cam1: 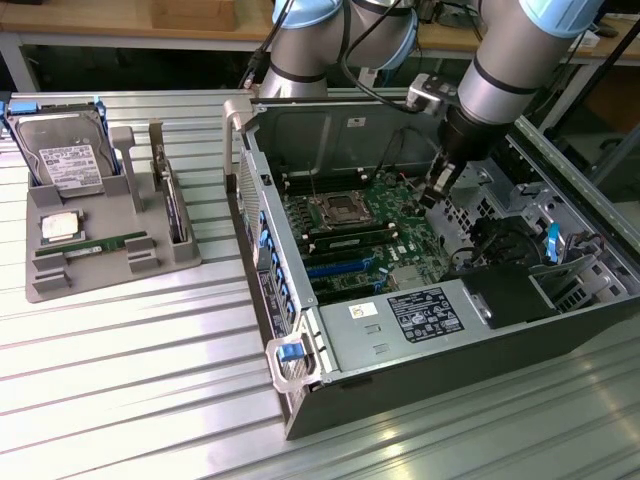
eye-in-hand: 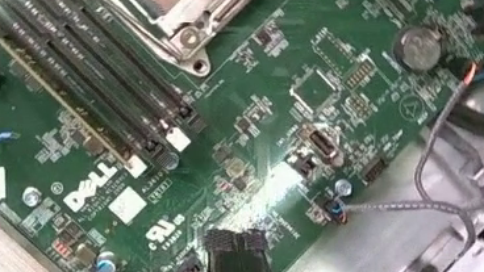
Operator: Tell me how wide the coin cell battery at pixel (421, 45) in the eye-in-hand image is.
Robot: 23 millimetres
